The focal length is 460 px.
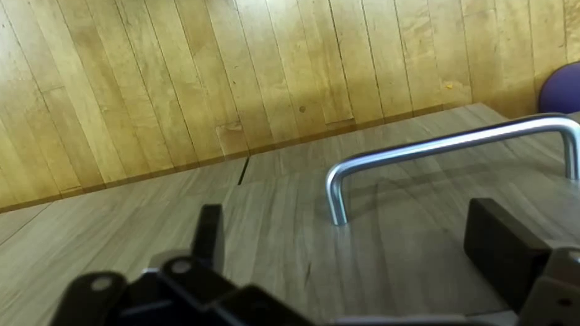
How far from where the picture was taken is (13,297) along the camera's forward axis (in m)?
0.560

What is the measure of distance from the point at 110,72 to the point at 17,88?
221 millimetres

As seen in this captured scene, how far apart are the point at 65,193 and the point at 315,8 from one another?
70.6 cm

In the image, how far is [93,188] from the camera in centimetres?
103.8

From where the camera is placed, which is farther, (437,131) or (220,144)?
(220,144)

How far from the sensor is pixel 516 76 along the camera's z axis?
3.027 feet

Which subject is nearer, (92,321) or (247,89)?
(92,321)

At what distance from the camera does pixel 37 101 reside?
0.977 m

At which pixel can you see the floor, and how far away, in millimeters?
(138, 75), 949 millimeters

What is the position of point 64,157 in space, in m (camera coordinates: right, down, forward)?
(-0.519, -0.014, 1.016)

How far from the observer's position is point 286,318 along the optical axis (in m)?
0.090

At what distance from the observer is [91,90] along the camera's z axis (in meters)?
0.964

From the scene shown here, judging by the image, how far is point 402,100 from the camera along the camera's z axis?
94.3 cm

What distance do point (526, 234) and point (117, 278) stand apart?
0.113 meters

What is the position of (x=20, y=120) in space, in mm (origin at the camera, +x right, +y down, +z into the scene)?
(-610, -96, 992)

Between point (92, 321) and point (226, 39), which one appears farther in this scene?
point (226, 39)

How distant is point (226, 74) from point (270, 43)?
110 millimetres

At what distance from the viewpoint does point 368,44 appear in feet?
2.990
